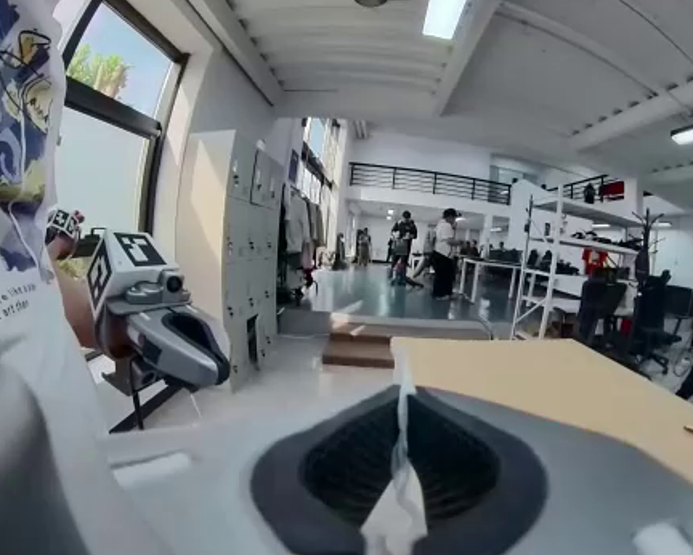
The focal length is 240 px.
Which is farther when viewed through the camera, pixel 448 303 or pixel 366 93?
pixel 448 303

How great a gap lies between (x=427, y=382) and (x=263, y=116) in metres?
3.01

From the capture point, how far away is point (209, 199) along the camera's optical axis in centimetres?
153.8

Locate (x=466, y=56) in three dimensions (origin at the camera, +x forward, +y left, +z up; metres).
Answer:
(1.264, -0.795, 1.686)

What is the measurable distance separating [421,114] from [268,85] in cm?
168.6

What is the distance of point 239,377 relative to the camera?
1825 mm

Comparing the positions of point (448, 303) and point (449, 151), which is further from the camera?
point (449, 151)

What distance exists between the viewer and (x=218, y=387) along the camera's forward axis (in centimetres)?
176.7

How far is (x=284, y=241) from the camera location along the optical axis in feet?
9.77

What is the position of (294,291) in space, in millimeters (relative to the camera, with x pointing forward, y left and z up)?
(3501, 740, -193)

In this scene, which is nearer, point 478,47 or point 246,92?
point 478,47

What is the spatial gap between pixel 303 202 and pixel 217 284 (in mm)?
1869

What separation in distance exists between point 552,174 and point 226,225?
6.58 meters

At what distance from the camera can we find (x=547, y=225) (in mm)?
2190

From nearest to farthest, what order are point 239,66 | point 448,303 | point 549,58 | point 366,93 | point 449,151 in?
point 549,58 < point 239,66 < point 366,93 < point 448,303 < point 449,151

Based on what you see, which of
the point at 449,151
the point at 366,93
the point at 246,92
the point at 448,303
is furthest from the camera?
the point at 449,151

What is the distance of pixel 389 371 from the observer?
2.16 meters

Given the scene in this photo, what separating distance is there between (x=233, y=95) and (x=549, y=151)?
11.609 ft

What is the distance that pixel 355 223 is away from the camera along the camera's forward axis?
17.869 feet

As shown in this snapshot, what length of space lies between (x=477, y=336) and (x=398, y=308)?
1.11 metres

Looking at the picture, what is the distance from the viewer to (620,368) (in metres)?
0.57

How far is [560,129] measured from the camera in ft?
6.26

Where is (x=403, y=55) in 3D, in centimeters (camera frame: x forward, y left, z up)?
(163.2, -38.6, 197.4)
